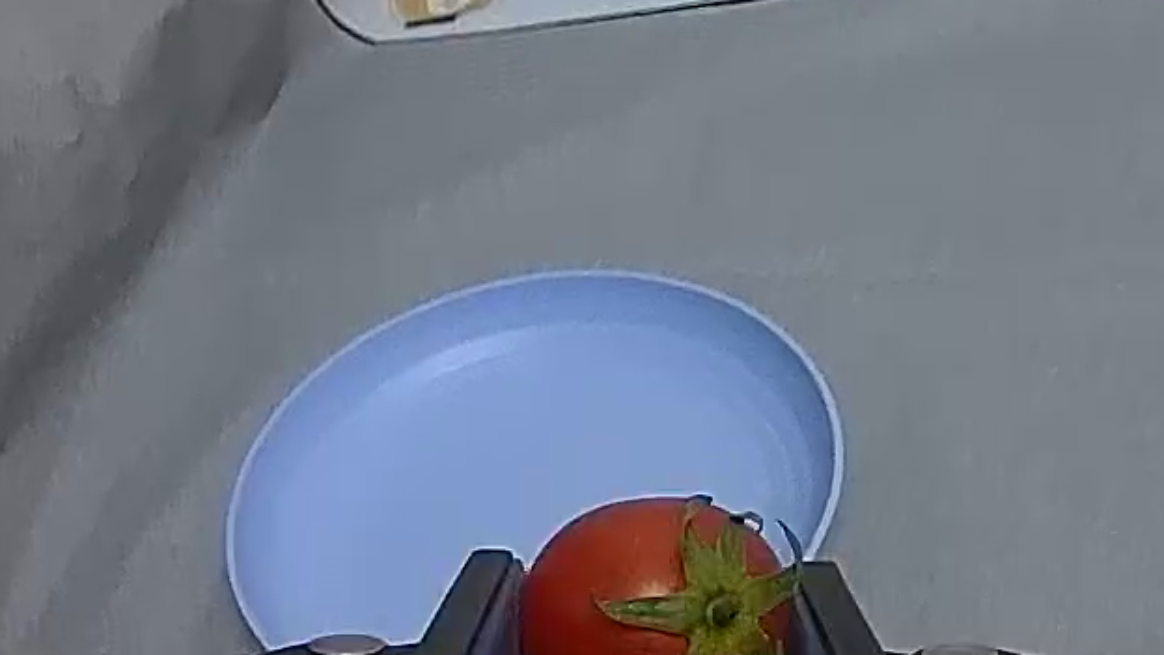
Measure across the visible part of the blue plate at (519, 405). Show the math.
True size ≈ 19.6 cm
Edge pixels: (228, 510), (823, 380)
Apparent size = √((823 − 228)² + (510 − 380)²) = 609 px
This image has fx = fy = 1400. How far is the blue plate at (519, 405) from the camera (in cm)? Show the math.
Distance from the camera = focal length × true size ÷ apparent size = 1400 × 19.6 ÷ 609 = 45.1 cm
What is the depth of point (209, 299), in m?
0.563
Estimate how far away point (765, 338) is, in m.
0.460
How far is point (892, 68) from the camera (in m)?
0.618
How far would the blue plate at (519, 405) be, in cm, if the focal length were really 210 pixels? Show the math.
Distance from the camera = focal length × true size ÷ apparent size = 210 × 19.6 ÷ 609 = 6.8 cm
